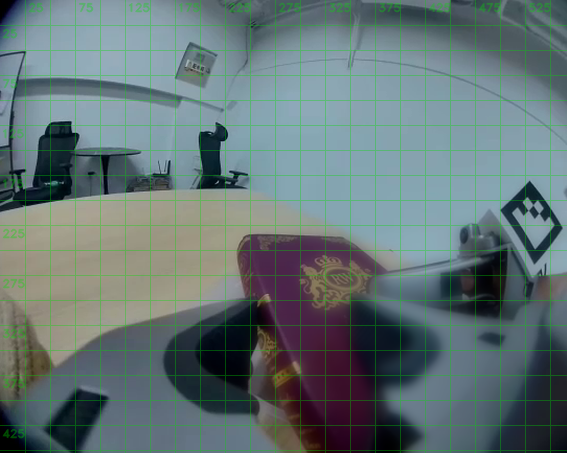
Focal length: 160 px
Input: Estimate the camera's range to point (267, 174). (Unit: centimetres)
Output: 179.4
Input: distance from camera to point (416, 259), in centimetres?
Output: 101.1
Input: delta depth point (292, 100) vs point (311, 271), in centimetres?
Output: 130.7
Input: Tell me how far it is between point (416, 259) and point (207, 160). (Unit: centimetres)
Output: 214.7
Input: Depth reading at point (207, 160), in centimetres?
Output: 150.6
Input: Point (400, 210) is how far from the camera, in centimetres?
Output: 103.9
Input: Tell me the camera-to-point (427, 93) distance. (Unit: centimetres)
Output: 69.1
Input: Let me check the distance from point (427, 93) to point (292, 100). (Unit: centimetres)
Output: 131.6
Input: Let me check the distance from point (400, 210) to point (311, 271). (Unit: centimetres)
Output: 129.0
